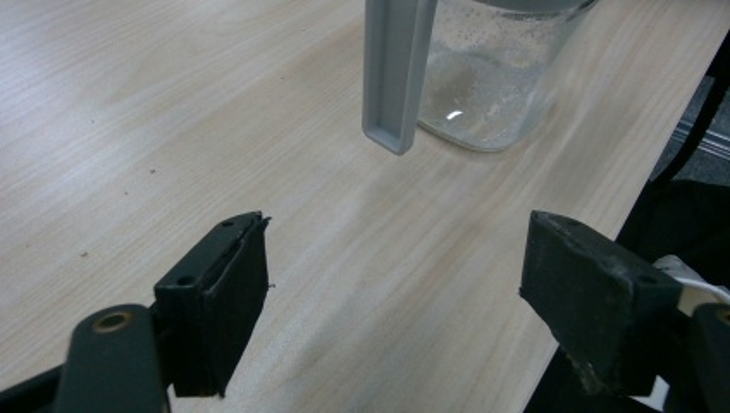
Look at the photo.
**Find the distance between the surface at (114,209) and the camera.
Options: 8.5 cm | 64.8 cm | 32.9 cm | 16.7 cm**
16.7 cm

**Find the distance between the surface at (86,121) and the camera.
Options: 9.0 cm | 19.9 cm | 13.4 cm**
19.9 cm

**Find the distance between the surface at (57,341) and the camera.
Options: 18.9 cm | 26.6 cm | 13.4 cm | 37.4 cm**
13.4 cm

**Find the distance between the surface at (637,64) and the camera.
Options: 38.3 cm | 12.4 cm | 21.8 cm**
21.8 cm

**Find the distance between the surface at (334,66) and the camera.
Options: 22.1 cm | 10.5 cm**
22.1 cm

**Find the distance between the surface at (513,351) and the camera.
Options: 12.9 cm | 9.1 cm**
12.9 cm

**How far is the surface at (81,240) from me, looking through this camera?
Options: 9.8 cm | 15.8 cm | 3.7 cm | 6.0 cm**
15.8 cm

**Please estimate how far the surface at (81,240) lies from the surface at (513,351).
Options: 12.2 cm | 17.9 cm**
17.9 cm

